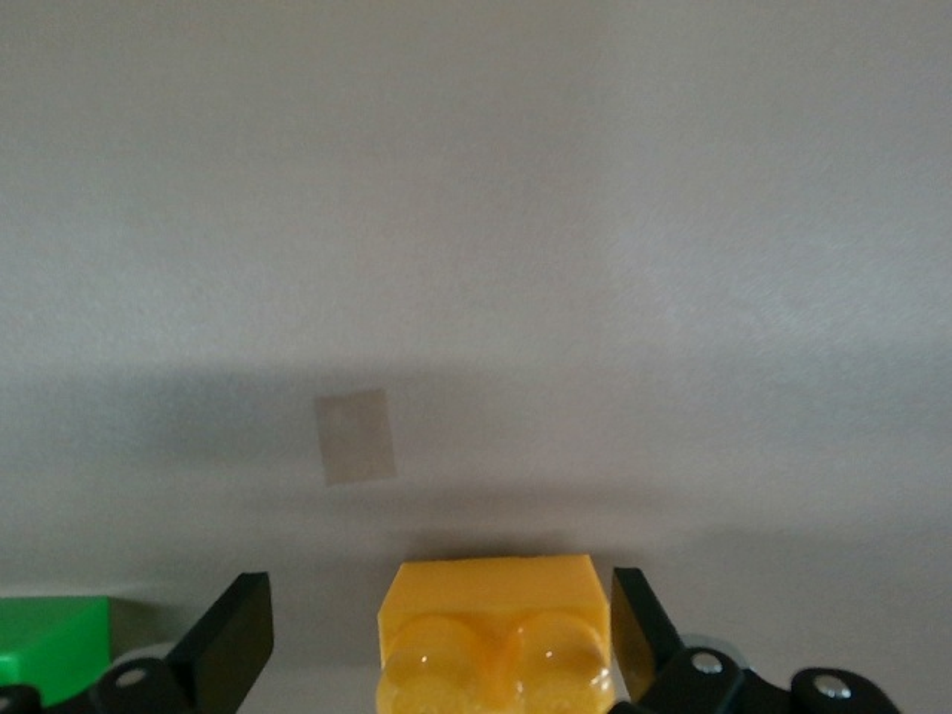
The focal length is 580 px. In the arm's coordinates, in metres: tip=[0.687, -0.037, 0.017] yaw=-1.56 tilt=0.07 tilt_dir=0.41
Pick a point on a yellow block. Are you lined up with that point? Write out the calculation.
Yellow block: at (497, 640)
Spot straight below the gripper: (451, 549)
Error right in the image ≈ 0.015 m
Error up in the image ≈ -0.013 m
Image right, in the arm's axes = (cos(yaw), sin(yaw)) = (cos(-1.56), sin(-1.56)) = (0.011, -1.000)
Image up, in the arm's axes = (-sin(yaw), cos(yaw)) = (1.000, 0.011)
Move = error right · image right + error up · image up = 0.015 · (0.011, -1.000) + (-0.013) · (1.000, 0.011) = (-0.013, -0.015) m
New position = tip + move = (0.687, -0.037) + (-0.013, -0.015) = (0.674, -0.052) m
Distance to move = √((-0.013)² + (-0.015)²) = 0.01985 m
Lined up (within 0.02 m)? 0.01985 < 0.02, so yes
